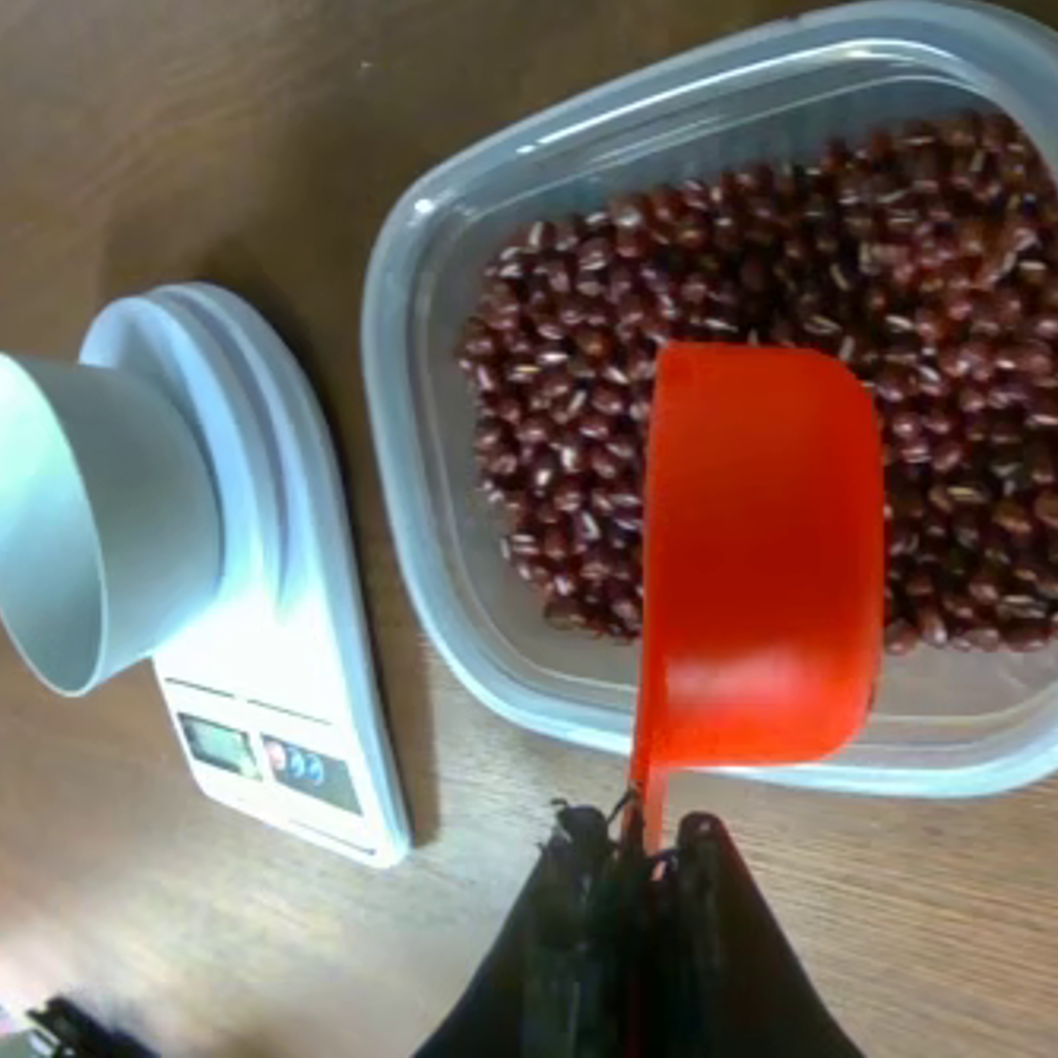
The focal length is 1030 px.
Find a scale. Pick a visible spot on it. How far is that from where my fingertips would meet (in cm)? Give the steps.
Where the fingertips would meet: at (657, 864), depth ≈ 9.5 cm
Scale: at (264, 673), depth ≈ 39.1 cm
Ahead = object depth - fingertip depth = 39.1 - 9.5 = 29.6 cm
Right of the fingertips ≈ -15.0 cm
Down from the fingertips ≈ 3.6 cm
Total distance = √(ahead² + right² + down²) = √(29.6² + (-15.0)² + 3.6²) = 33.4 cm
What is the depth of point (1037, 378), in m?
0.165
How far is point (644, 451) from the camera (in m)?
0.206
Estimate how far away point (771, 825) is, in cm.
27.4
